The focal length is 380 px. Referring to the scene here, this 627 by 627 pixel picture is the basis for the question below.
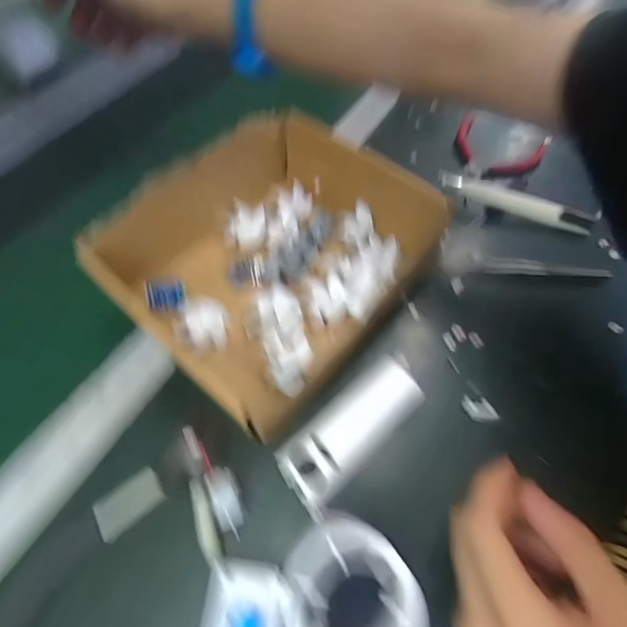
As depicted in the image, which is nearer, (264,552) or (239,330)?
(264,552)

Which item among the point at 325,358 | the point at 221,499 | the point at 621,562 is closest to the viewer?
the point at 221,499

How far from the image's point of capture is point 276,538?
10.32 inches

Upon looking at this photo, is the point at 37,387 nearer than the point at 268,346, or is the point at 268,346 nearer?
the point at 268,346

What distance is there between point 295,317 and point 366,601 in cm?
17.9

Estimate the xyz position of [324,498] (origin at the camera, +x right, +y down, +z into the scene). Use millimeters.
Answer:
(7, 114, 235)

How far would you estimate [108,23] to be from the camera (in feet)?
1.079

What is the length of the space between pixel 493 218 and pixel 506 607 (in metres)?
0.305

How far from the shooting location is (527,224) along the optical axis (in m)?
0.353

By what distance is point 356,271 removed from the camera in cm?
31.1

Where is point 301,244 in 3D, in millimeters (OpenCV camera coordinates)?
(-11, -58, 320)

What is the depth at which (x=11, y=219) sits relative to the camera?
0.440 meters

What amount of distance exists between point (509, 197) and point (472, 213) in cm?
3.4

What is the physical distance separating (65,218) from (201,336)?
296mm

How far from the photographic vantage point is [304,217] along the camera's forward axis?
341 millimetres

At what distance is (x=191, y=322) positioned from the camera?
0.296 meters

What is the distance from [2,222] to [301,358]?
1.348 ft

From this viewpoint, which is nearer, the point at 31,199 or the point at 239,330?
the point at 239,330

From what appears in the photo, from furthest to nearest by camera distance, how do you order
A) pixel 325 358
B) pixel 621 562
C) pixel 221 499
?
1. pixel 621 562
2. pixel 325 358
3. pixel 221 499

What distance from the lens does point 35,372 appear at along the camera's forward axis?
46.0 centimetres

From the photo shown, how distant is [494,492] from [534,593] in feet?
0.139

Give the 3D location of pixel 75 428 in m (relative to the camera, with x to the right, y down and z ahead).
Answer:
(-0.167, 0.081, 0.266)
